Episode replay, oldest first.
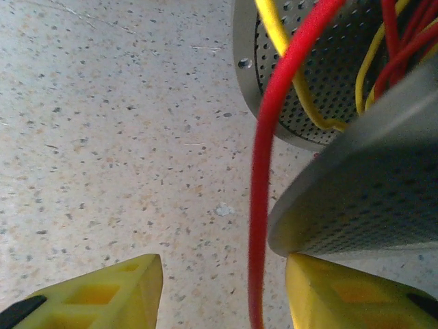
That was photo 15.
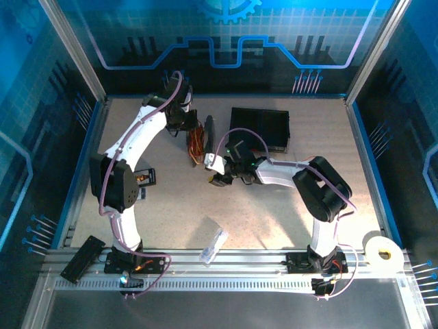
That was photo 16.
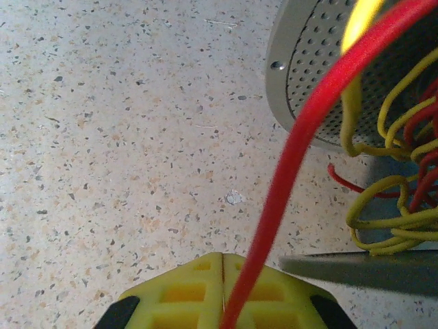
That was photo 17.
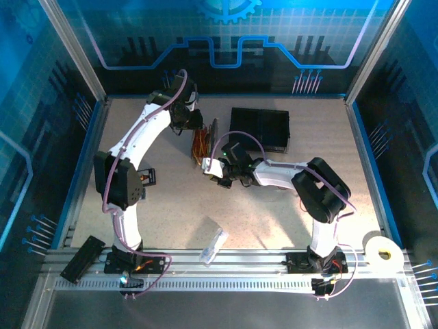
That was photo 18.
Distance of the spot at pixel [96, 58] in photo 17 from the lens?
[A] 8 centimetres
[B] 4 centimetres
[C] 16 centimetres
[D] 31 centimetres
C
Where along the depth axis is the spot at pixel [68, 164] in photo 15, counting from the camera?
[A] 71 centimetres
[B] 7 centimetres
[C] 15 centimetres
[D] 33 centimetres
C
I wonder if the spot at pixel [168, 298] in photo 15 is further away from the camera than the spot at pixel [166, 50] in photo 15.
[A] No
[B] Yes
A
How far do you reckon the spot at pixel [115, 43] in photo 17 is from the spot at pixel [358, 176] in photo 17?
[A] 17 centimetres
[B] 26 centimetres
A
